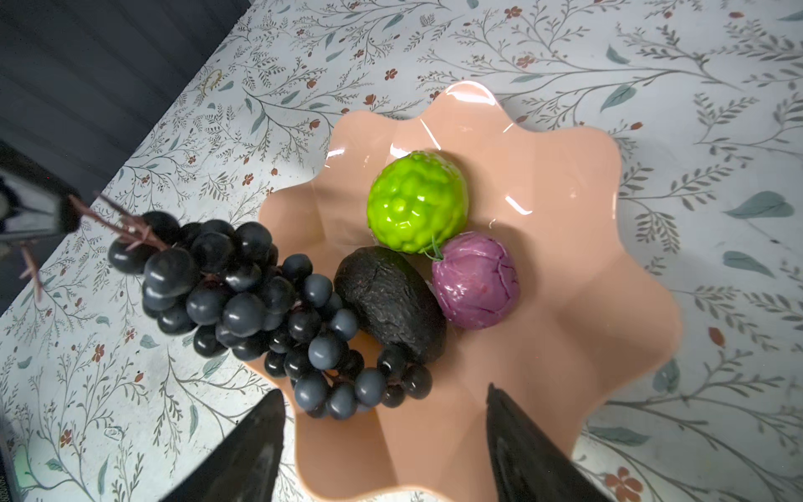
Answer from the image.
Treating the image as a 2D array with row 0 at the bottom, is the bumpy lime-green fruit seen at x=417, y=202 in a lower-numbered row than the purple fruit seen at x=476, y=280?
No
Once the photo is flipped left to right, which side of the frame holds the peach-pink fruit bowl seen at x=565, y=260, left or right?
Left
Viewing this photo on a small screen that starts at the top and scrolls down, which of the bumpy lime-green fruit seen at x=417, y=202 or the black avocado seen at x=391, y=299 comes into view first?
The bumpy lime-green fruit
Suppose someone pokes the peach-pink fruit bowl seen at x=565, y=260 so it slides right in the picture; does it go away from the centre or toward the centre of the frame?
Away from the centre
